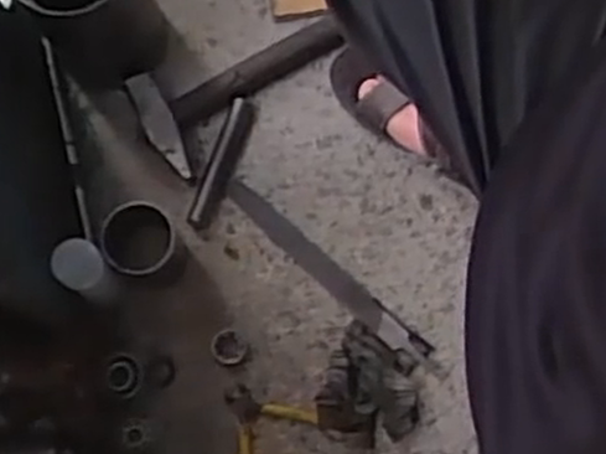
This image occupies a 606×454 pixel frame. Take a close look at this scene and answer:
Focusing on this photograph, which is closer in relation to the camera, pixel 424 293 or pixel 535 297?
pixel 535 297

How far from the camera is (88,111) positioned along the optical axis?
1010 millimetres

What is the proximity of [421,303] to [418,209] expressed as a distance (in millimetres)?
100

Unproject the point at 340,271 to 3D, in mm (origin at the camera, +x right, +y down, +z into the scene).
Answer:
(38, 45, 958)

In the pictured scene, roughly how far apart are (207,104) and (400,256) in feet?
0.840

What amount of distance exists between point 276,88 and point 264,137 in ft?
0.181

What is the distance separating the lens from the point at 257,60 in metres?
0.992

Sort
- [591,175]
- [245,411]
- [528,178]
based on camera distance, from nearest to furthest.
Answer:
[591,175] < [528,178] < [245,411]

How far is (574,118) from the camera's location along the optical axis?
1.508ft

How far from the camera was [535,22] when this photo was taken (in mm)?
545

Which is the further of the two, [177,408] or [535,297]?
[177,408]

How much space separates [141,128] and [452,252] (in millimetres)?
343

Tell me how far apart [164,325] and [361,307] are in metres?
0.201

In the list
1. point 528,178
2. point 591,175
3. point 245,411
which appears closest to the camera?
point 591,175

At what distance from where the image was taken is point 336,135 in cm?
99.4

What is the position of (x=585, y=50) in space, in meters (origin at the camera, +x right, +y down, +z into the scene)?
(0.162, -0.101, 0.537)

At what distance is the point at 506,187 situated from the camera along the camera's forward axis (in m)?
0.511

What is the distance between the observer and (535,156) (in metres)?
0.489

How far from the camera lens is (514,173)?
50.9 cm

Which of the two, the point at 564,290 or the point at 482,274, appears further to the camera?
the point at 482,274

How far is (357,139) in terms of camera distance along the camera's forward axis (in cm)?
98.9

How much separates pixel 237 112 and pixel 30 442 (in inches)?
15.36

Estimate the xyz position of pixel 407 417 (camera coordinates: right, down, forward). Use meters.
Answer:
(0.102, 0.186, 0.902)
